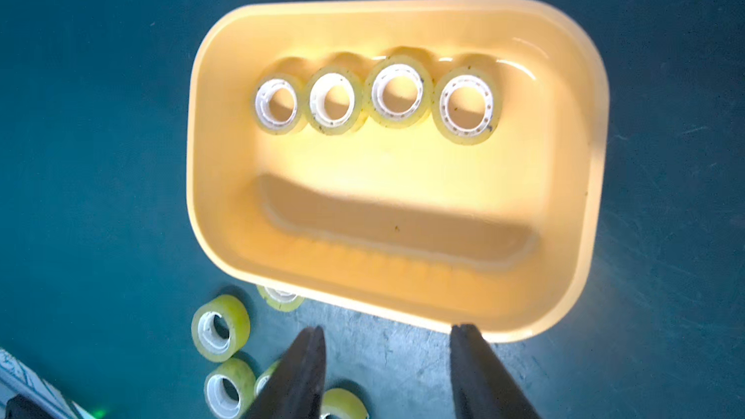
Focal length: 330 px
Suppose the yellow roll at [401, 67] stays put and the tape roll at [216, 343] gets nudged away from it. Seen from the camera, does the tape roll at [216, 343] slide left or right?
A: right B: left
-> B
To reach the tape roll at [216, 343] starting at the yellow roll at [401, 67], which would be the wrong way to move in the image, right or left?
A: left B: right
-> B
